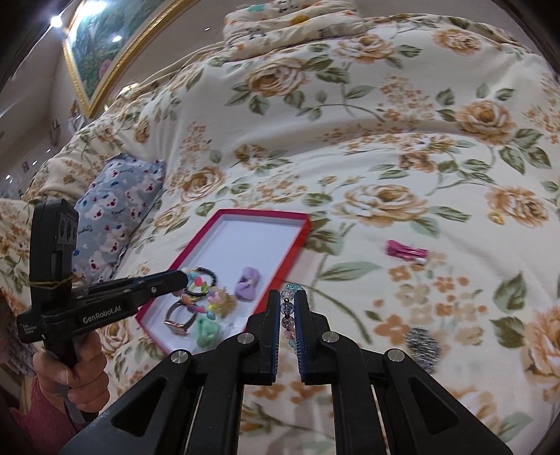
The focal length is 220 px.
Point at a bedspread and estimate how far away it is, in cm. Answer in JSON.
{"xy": [417, 130], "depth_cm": 41.1}
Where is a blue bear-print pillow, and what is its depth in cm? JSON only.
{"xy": [123, 193], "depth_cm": 60.4}
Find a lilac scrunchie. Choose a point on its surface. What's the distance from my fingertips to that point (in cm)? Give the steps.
Where the fingertips would meet: pixel (285, 299), depth ≈ 12.9 cm
Lilac scrunchie: pixel (245, 286), depth ≈ 29.1 cm
Forward = object depth - fingertip depth = 29.1 - 12.9 = 16.2 cm
Right of the fingertips ≈ -5.4 cm
Down from the fingertips ≈ 2.8 cm
Distance = √(forward² + right² + down²) = √(16.2² + (-5.4)² + 2.8²) = 17.3 cm
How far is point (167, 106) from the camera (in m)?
0.581
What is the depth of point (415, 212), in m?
0.286
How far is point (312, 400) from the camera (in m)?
0.161
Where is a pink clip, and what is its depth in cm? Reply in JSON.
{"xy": [395, 248], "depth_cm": 25.3}
